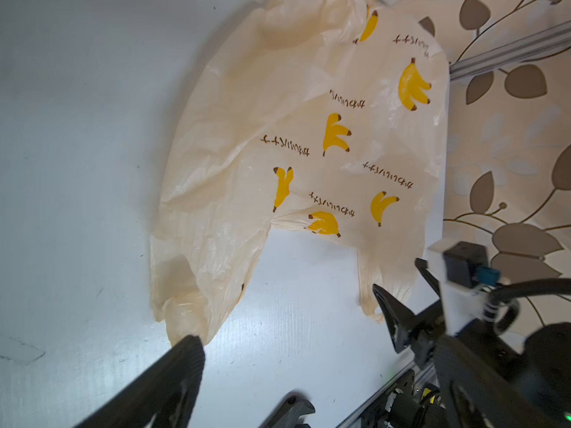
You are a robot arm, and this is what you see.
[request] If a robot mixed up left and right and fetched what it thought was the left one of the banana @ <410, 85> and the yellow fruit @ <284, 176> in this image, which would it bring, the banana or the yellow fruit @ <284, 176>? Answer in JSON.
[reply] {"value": "the banana"}
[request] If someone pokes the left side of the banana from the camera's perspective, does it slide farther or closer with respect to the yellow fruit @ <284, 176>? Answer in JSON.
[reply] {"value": "farther"}
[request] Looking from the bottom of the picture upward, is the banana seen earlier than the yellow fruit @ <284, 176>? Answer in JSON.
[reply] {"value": "no"}
